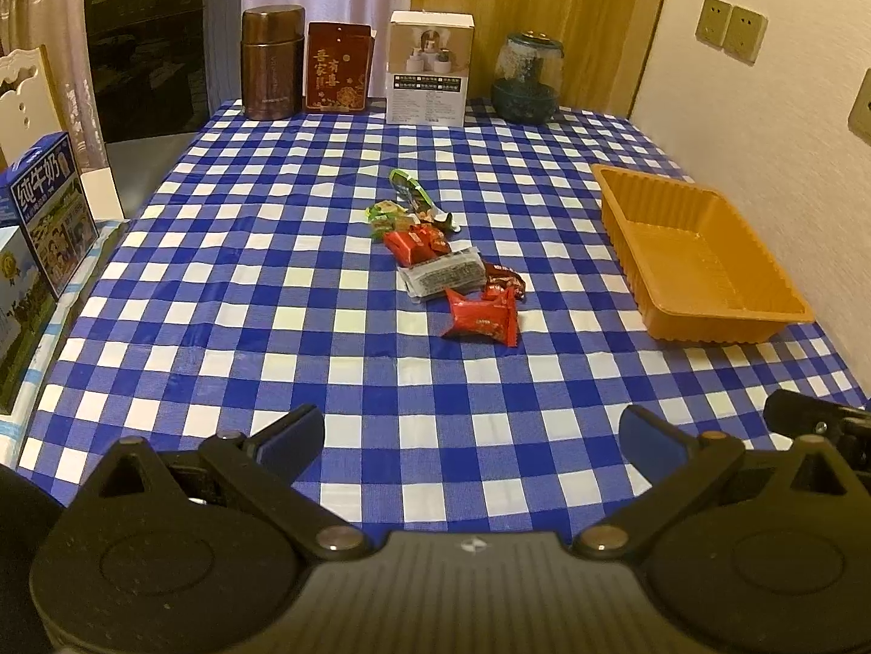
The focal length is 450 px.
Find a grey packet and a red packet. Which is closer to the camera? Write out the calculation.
Grey packet: at (443, 274), depth ≈ 42.5 cm
Red packet: at (482, 319), depth ≈ 38.1 cm
Depths: 38.1 < 42.5
Closer: red packet
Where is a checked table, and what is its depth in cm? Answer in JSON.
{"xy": [241, 303], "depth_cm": 38.0}
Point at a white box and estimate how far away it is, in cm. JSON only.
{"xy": [429, 70], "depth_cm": 66.4}
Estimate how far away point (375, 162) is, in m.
0.613
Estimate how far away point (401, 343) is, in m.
0.380
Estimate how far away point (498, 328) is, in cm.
38.3
